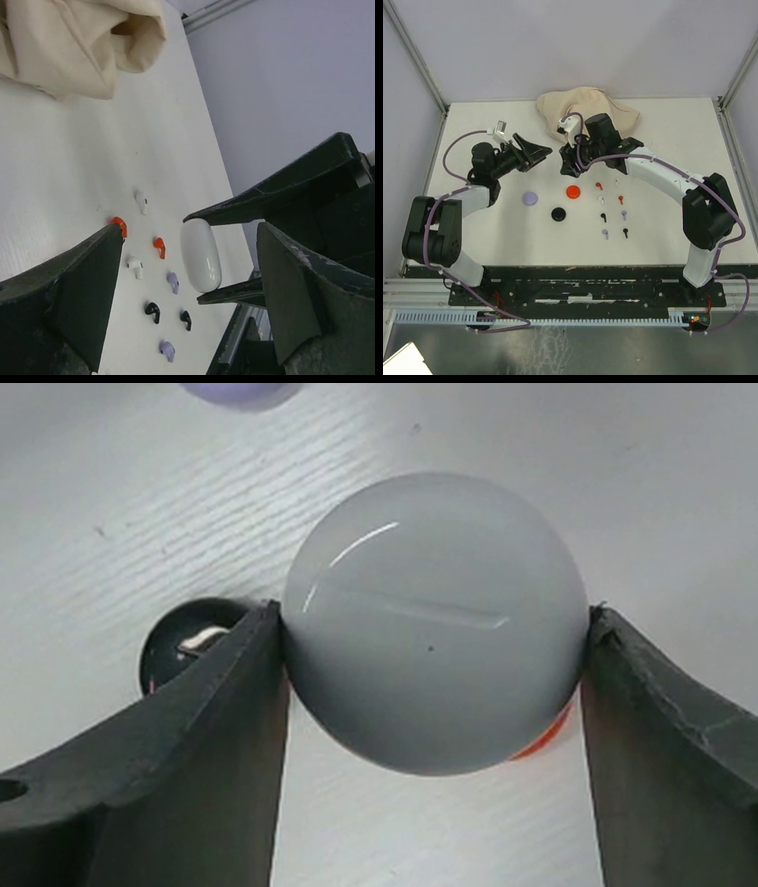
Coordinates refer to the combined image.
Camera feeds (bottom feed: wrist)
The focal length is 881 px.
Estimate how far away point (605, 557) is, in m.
0.290
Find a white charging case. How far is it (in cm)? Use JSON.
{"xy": [437, 624], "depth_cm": 13.0}
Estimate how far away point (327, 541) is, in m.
0.133
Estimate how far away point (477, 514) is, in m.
0.130
